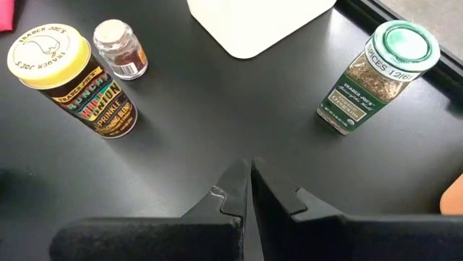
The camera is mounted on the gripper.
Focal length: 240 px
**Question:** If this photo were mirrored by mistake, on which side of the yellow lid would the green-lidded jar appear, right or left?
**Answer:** Left.

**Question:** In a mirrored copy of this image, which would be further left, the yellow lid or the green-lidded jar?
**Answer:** The green-lidded jar.

